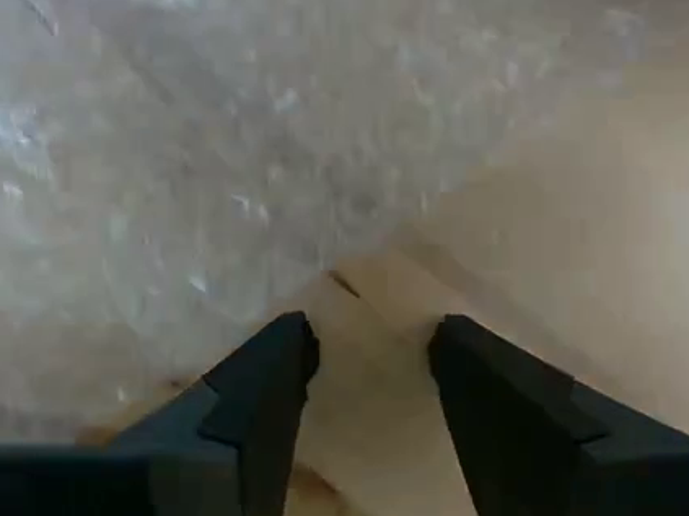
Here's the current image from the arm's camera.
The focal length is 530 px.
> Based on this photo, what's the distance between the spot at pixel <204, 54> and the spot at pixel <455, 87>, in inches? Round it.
2
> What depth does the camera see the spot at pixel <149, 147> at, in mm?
93
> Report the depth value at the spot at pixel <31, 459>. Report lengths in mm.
34
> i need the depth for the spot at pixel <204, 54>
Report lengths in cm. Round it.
10
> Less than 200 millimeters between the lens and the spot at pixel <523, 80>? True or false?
True.
